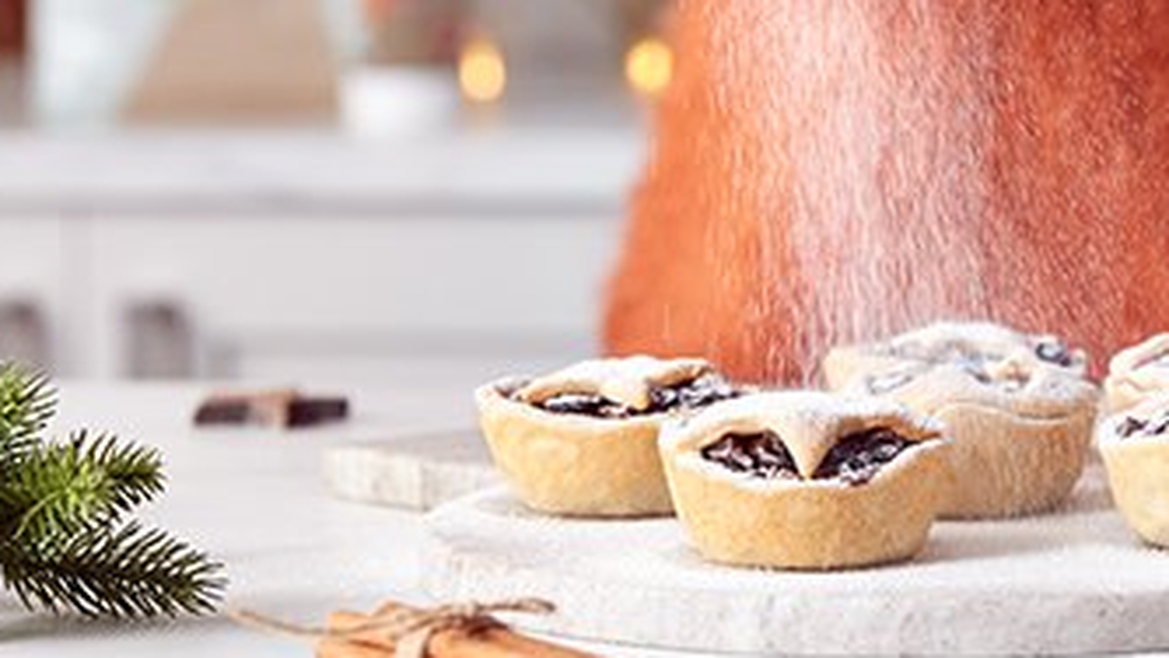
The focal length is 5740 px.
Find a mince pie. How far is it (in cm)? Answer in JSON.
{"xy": [806, 481], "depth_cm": 140.4}
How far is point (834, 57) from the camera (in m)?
1.82
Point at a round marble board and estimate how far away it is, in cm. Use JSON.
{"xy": [950, 582], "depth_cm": 138.3}
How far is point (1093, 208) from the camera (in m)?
1.84
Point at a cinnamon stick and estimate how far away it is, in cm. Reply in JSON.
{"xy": [533, 652], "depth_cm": 129.1}
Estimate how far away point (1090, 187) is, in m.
1.84
